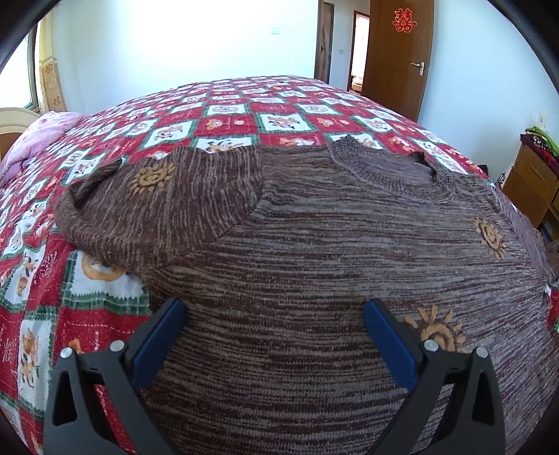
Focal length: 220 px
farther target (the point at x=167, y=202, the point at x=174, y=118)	point at x=174, y=118
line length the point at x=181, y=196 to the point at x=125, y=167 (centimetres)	13.4
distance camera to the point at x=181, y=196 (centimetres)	16.3
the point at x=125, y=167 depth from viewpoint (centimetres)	21.3
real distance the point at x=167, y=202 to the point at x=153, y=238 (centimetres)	4.0
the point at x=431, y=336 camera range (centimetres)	9.0
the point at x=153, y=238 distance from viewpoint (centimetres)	13.1
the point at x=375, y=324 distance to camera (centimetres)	8.8
